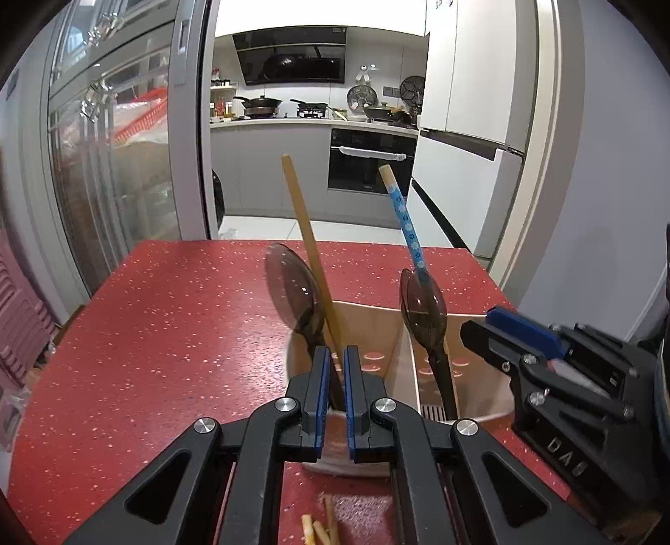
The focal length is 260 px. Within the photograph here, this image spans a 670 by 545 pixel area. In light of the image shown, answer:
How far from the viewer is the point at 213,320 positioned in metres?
0.324

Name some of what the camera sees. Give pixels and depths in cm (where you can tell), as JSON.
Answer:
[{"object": "wood stick", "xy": [301, 221]}, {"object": "red table", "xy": [165, 336], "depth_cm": 28.9}, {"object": "caddy", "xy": [369, 331], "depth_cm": 17.6}]

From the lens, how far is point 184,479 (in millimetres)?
43

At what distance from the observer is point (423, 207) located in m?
1.072

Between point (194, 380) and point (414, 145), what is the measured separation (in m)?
1.895

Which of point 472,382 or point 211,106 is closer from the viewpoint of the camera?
point 472,382

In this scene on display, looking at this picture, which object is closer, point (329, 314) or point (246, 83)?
point (329, 314)

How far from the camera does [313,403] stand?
0.081 m

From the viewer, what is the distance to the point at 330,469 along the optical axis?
165 mm

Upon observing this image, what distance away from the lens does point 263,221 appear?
2.012 m

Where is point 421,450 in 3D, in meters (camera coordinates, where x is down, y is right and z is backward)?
(0.049, 0.024, -0.058)

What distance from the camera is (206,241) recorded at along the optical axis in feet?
1.690

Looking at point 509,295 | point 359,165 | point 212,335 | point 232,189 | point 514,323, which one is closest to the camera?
point 514,323

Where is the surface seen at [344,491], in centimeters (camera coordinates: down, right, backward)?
(18.3, 0.8, -16.3)

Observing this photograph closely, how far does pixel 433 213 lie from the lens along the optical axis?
0.933 meters

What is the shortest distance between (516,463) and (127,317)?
45.3 cm

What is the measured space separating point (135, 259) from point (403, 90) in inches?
90.12

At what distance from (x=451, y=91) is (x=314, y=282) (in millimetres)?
974
